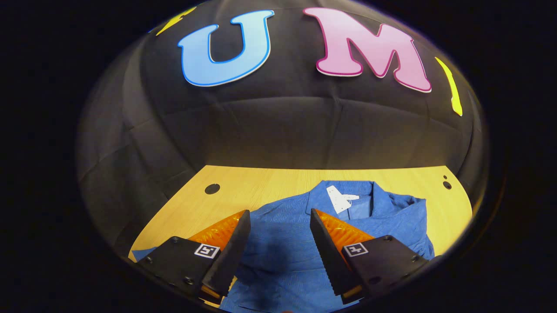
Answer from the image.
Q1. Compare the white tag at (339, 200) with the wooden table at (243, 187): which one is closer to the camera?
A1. white tag

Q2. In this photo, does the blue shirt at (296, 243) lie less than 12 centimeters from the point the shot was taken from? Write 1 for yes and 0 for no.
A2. 0

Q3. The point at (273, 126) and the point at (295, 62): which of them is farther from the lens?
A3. point at (273, 126)

